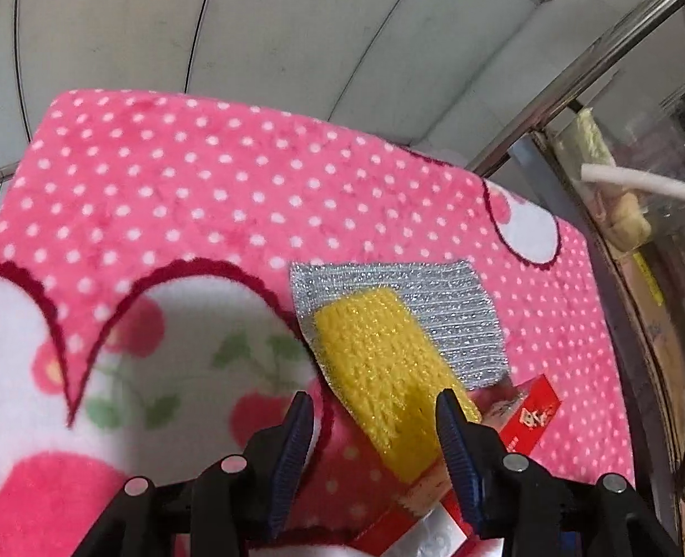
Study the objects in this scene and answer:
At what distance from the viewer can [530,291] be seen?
0.25 metres

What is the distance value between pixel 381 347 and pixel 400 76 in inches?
34.59

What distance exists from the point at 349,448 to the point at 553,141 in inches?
17.26

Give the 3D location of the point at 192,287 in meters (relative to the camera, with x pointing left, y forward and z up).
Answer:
(0.069, 0.148, -0.003)

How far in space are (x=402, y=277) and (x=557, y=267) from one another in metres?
0.20

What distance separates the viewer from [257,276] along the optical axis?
16.3cm

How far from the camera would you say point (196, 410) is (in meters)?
0.12

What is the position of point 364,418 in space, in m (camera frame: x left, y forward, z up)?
(-0.008, 0.120, -0.052)

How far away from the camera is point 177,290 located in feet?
0.47

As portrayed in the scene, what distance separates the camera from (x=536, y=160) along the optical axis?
14.96 inches

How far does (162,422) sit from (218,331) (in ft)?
0.16

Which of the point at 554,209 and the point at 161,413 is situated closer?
the point at 161,413

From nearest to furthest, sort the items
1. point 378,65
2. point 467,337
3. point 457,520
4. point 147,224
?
point 457,520, point 147,224, point 467,337, point 378,65

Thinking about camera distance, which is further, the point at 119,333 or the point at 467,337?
the point at 467,337

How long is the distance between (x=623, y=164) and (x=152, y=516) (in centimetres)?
52.9

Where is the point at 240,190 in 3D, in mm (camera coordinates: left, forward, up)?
(57, 181, 50)

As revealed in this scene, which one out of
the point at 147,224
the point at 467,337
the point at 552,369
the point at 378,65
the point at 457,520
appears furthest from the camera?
the point at 378,65

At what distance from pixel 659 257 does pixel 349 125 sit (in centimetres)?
85.6

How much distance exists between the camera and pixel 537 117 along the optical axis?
0.37 m

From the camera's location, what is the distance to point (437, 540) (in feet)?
0.32

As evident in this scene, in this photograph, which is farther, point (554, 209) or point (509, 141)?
point (509, 141)

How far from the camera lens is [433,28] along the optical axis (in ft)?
2.14

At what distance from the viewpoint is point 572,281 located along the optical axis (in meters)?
0.29
